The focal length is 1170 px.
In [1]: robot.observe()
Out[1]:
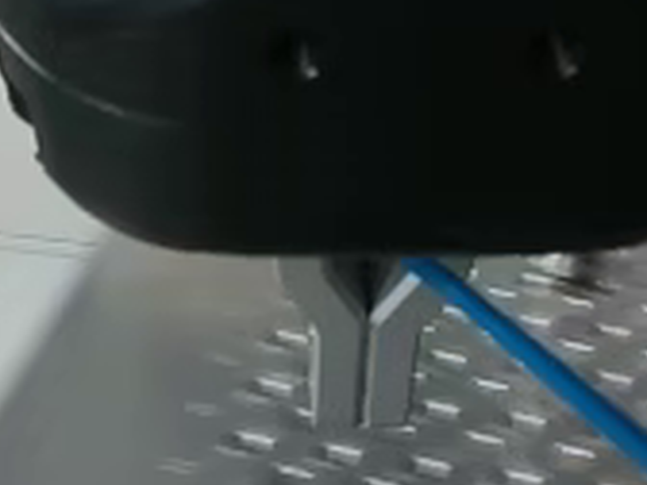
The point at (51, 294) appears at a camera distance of 1.472 m.
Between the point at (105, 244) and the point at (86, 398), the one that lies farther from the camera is the point at (105, 244).
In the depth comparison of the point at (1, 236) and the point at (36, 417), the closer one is the point at (36, 417).
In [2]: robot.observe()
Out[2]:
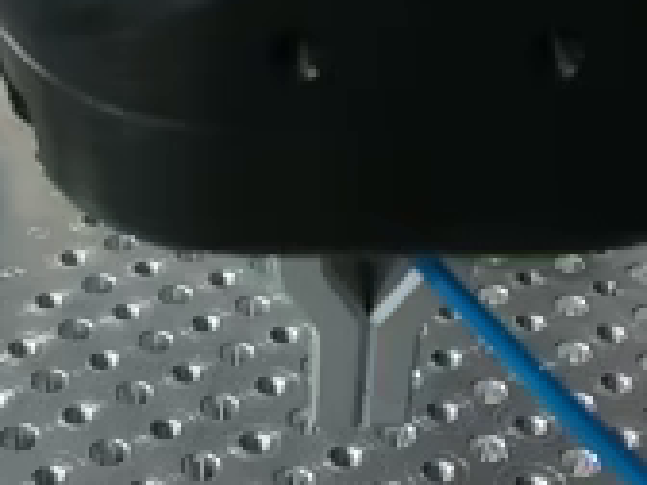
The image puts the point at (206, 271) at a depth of 0.306 m.
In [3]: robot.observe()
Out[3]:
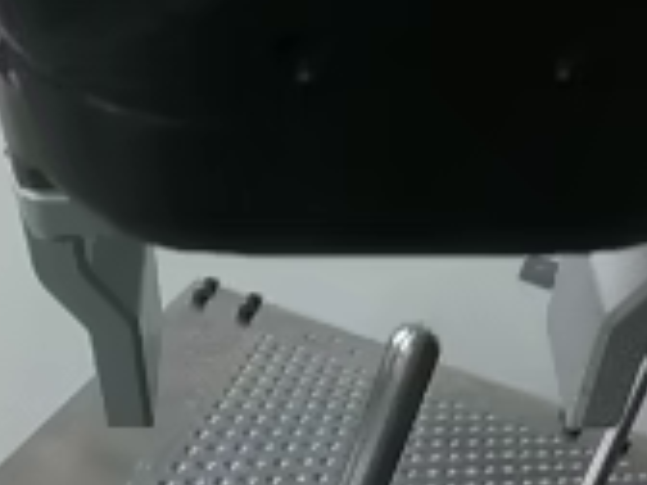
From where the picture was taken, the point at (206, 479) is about 0.498 m away.
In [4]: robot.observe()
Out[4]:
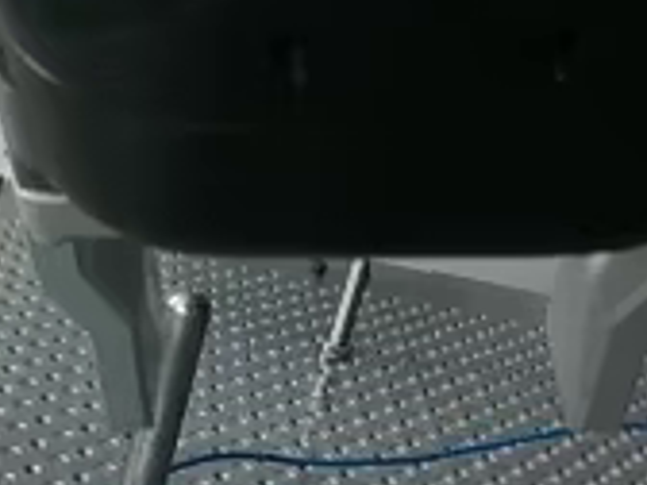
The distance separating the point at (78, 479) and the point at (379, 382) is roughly 0.206 m.
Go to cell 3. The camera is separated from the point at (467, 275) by 1.182 m.
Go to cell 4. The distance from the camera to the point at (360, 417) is 0.586 m.
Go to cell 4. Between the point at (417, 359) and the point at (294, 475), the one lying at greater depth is the point at (417, 359).
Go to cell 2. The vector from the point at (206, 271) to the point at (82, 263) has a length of 0.033 m.
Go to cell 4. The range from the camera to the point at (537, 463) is 0.593 m.
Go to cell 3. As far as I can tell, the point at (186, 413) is 0.557 m from the camera.
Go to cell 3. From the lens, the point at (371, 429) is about 0.257 m away.
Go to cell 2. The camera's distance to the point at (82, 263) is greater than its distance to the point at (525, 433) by 0.040 m.
